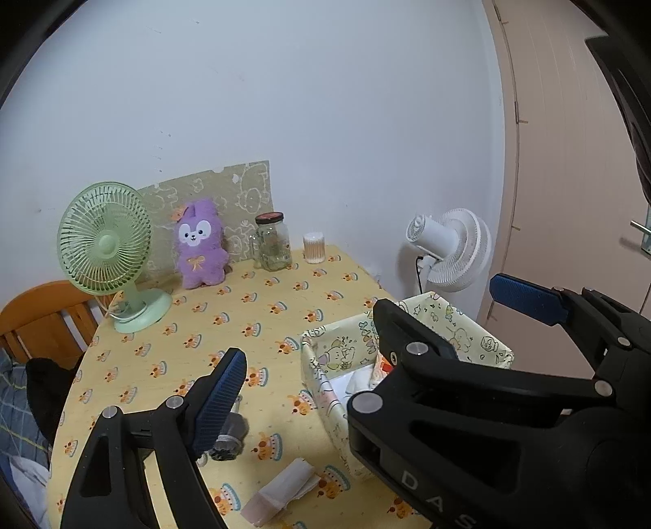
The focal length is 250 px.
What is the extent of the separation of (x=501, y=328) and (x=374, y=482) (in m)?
1.287

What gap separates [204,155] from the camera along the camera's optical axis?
1.777 feet

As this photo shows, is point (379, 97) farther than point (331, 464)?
Yes

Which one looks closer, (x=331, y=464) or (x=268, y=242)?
(x=331, y=464)

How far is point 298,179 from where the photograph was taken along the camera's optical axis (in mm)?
668

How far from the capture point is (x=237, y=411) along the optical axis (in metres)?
0.285

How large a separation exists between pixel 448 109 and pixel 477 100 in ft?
0.699

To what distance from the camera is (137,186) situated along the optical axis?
1.626ft

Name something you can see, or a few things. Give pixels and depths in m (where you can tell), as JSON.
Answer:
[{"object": "folded tissue", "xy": [285, 488], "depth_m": 0.184}, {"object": "grey hair tie", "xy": [230, 438]}, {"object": "table", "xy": [261, 309], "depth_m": 0.490}]

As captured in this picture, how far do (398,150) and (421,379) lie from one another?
83.5cm

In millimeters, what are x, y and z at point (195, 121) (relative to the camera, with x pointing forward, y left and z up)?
(485, 349, 427)

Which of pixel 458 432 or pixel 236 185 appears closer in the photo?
pixel 458 432

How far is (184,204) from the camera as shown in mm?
577

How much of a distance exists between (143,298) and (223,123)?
0.496 metres

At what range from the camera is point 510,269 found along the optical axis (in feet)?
3.270

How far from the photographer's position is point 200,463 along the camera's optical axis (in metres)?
0.211

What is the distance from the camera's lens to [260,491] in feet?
0.588

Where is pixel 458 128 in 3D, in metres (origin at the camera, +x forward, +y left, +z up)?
(0.746, -0.510, 0.612)
